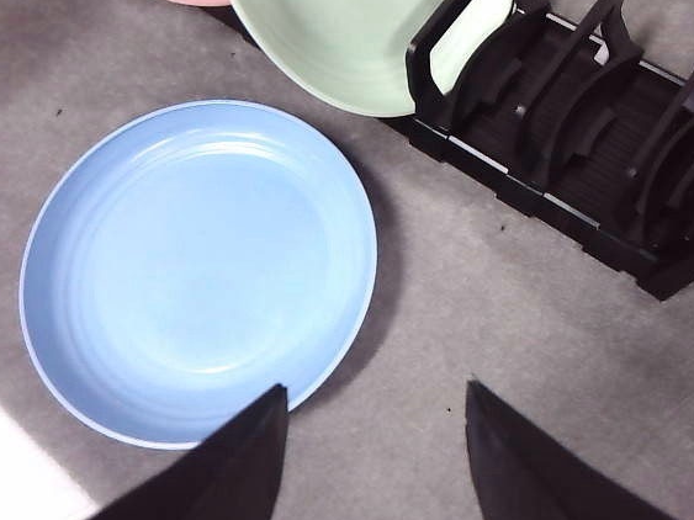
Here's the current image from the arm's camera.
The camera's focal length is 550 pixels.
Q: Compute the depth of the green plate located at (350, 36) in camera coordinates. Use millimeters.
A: 311mm
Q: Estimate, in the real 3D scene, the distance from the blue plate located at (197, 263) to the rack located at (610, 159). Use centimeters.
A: 24cm
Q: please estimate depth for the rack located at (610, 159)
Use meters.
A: 0.31m
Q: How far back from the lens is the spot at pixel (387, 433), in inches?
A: 11in
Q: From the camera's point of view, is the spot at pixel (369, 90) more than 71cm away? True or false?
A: False
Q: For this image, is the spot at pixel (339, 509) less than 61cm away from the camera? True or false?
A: True
